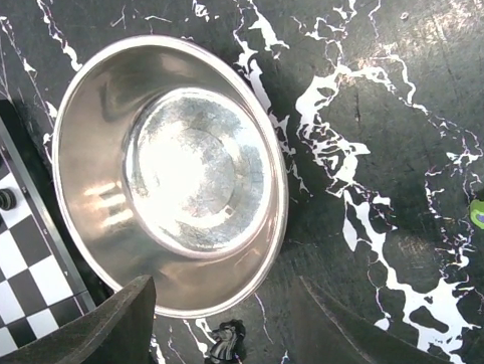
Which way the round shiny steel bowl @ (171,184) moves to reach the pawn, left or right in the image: left.
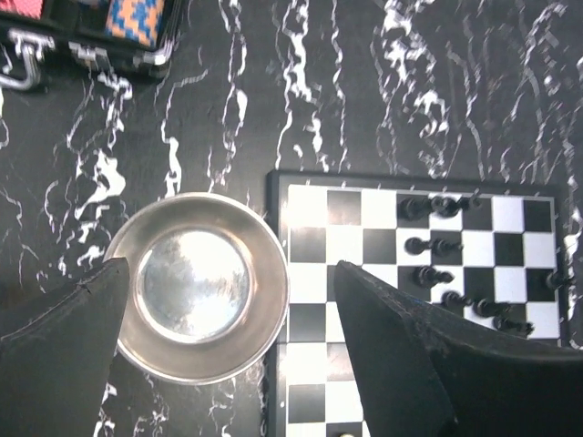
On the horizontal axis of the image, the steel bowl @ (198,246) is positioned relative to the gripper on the left.
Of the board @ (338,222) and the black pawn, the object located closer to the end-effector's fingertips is the board.
